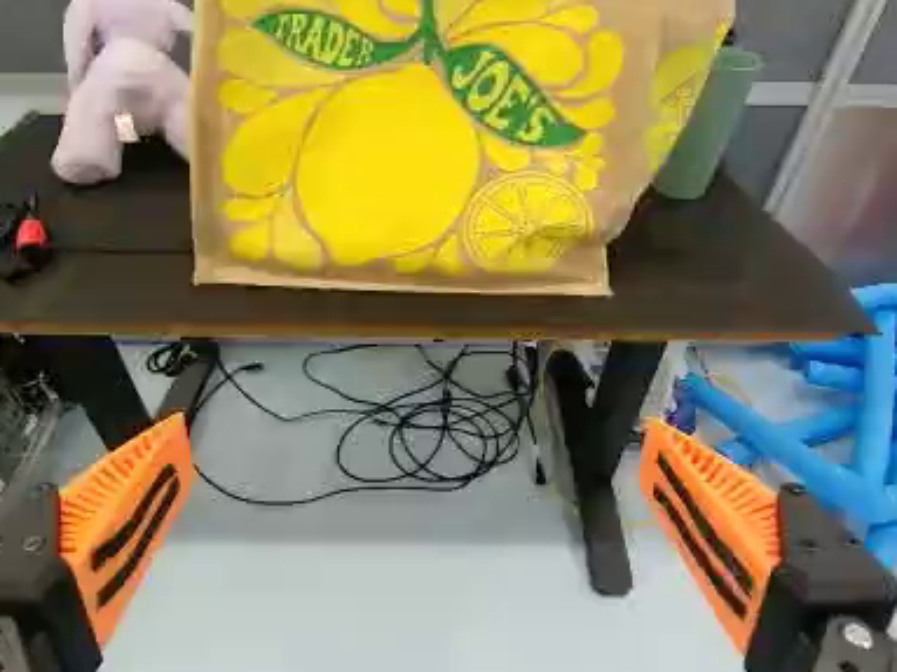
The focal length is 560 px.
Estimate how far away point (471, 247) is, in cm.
55.7
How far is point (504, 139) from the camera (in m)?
0.529
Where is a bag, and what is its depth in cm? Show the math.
Location: (396, 146)
Opposite edges: (191, 82), (697, 101)
Size in the image = sqrt((697 - 191)^2 + (101 - 82)^2) = 506 px
True size: about 45.1 cm
Depth = focal length * true size / size in the image = 560 * 45.1 / 506 = 49.9 cm
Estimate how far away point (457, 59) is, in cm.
51.1
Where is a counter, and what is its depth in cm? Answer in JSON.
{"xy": [727, 282], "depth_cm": 61.4}
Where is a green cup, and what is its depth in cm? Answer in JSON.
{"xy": [713, 122], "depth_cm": 66.5}
